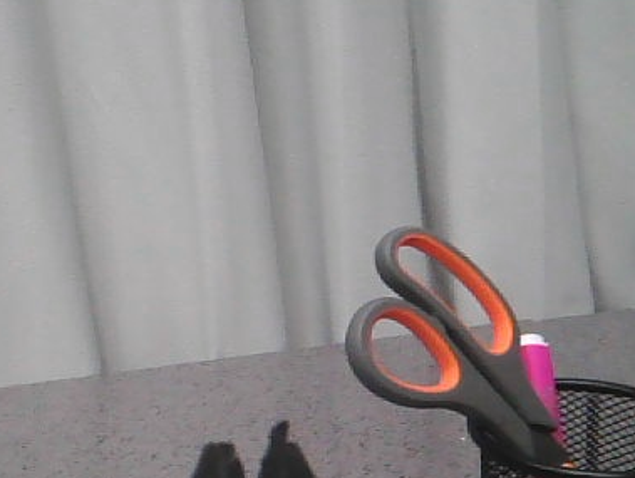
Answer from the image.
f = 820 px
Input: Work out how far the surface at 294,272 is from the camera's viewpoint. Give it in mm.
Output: Depth: 713 millimetres.
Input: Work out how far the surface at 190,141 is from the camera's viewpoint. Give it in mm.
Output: Depth: 641 millimetres.
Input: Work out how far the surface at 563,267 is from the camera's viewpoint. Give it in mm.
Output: Depth: 759 millimetres.
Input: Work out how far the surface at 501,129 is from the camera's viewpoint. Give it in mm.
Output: Depth: 713 millimetres.
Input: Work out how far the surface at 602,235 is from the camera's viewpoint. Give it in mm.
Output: Depth: 803 millimetres.
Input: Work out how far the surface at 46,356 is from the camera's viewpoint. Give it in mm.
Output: Depth: 646 millimetres.
